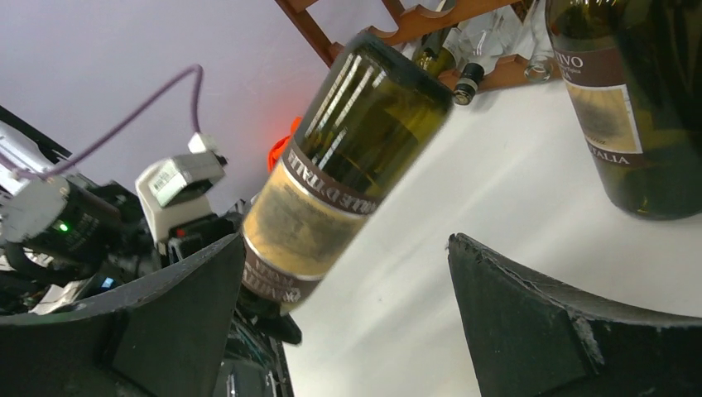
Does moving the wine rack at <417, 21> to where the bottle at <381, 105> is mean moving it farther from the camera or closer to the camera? Closer.
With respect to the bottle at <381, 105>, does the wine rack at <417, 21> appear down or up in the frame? Up.
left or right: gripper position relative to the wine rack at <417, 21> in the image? Left.
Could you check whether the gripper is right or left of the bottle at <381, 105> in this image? Left.
